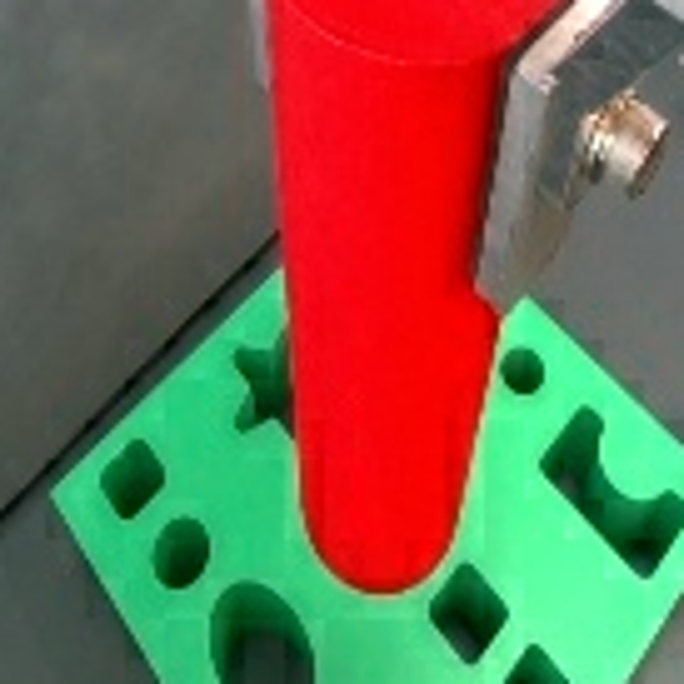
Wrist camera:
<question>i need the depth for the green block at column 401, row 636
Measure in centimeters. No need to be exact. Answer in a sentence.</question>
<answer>Relative to the camera, the green block at column 401, row 636 sits at a depth of 34 centimeters.</answer>
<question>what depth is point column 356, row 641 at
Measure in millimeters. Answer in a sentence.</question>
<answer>The distance from the camera to point column 356, row 641 is 342 millimeters.</answer>
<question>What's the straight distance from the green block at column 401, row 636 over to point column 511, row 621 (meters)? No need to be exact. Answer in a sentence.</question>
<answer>The green block at column 401, row 636 and point column 511, row 621 are 0.05 meters apart.</answer>
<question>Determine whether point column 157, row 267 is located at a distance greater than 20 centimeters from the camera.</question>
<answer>yes</answer>
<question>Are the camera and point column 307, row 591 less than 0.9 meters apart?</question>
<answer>yes</answer>
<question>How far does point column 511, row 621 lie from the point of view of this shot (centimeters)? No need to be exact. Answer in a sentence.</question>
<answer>The distance from the camera to point column 511, row 621 is 34 centimeters.</answer>
